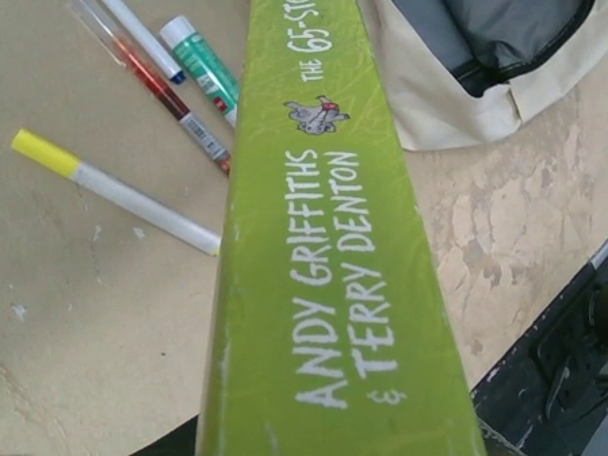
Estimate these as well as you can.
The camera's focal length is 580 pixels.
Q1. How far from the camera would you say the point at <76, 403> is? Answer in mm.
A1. around 313 mm

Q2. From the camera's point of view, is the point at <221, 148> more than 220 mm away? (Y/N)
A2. Y

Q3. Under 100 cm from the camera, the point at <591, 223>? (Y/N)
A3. Y

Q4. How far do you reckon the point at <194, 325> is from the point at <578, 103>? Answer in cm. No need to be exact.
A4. around 45 cm

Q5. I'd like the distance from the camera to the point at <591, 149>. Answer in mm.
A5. around 570 mm

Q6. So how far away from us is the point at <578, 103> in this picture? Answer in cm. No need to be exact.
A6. around 57 cm

